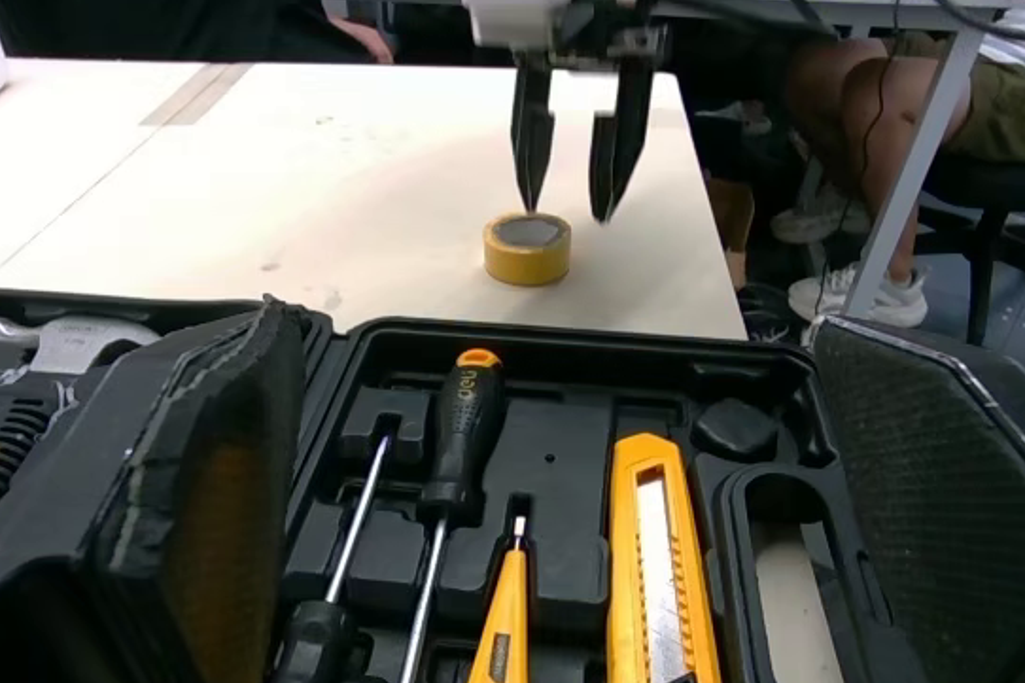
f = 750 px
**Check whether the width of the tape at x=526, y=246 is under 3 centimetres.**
no

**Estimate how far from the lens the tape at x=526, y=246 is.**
Close to 14.7 inches.

